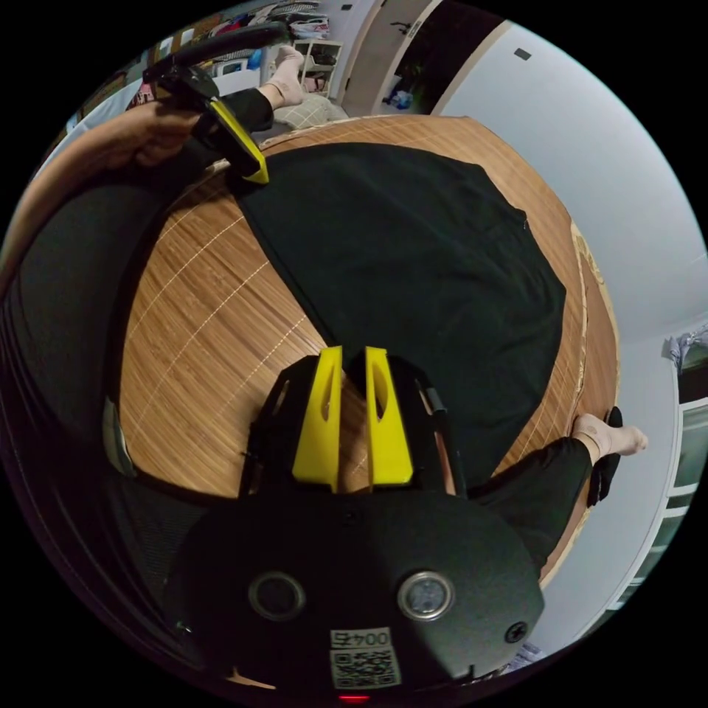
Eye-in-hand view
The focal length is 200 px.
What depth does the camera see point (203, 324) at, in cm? 23.4 centimetres
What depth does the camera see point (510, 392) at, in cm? 34.4 centimetres
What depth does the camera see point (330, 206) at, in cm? 28.6 centimetres
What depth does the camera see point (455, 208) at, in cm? 36.4 centimetres
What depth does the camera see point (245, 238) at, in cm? 25.6 centimetres
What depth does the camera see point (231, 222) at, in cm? 25.2 centimetres
